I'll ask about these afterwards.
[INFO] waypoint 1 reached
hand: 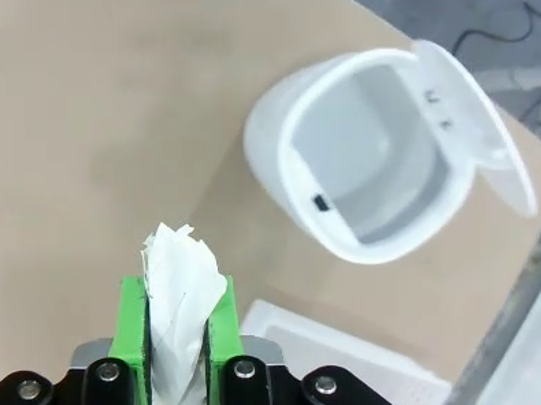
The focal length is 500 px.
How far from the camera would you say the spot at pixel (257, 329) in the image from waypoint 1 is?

~397 mm

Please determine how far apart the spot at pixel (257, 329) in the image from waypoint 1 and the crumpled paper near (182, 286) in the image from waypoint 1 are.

~277 mm

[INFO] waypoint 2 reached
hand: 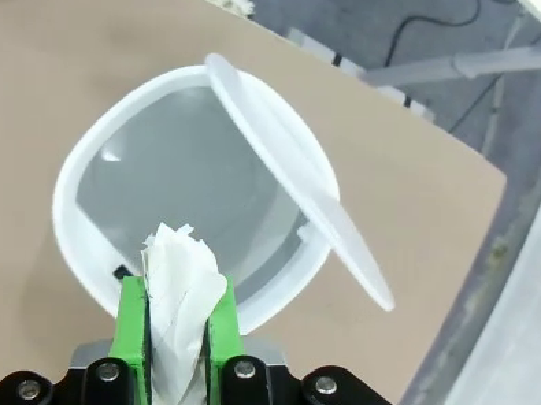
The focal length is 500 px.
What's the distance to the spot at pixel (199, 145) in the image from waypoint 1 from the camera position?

~424 mm

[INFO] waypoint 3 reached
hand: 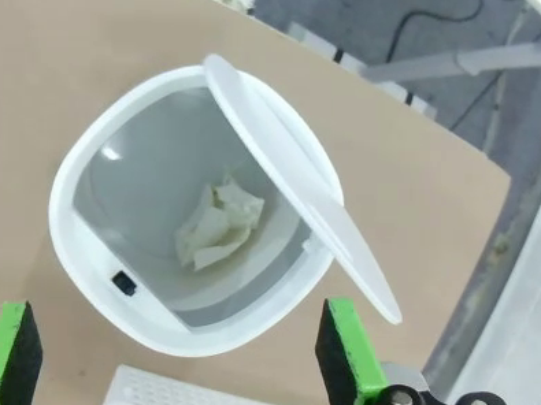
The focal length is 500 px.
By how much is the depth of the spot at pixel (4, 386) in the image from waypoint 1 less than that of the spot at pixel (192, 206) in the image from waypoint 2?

266 mm

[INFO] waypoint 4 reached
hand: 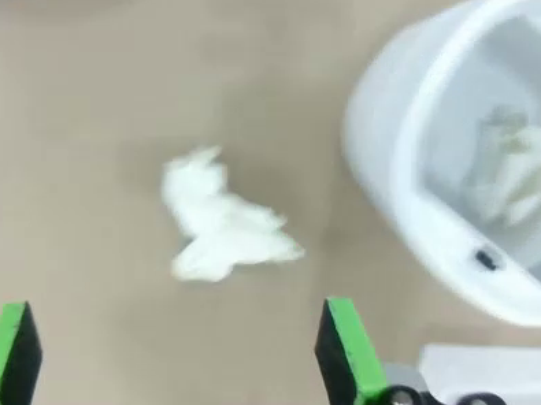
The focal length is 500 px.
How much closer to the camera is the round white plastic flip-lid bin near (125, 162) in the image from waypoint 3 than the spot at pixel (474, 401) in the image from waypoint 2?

1086 mm

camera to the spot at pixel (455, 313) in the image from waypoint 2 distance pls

~1574 mm

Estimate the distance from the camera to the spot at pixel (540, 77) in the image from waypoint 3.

~1505 mm

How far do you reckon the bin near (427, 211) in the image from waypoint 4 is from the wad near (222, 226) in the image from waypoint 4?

~152 mm

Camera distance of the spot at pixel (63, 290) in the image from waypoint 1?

~422 mm

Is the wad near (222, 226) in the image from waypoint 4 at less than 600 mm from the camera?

yes

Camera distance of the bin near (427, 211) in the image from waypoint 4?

~192 mm

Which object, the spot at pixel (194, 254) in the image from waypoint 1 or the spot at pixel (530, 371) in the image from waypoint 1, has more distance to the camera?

the spot at pixel (530, 371) in the image from waypoint 1

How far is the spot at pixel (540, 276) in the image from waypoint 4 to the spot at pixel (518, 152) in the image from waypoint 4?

~88 mm

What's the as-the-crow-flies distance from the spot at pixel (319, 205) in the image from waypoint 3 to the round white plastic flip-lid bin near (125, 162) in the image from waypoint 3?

~228 mm

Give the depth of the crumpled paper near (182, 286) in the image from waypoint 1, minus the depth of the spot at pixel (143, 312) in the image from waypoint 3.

-102 mm

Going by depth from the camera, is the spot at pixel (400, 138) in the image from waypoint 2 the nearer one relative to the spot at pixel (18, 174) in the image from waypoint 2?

no

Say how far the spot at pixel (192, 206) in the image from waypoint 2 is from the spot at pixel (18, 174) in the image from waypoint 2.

~130 mm

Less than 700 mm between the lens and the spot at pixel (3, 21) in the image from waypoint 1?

yes

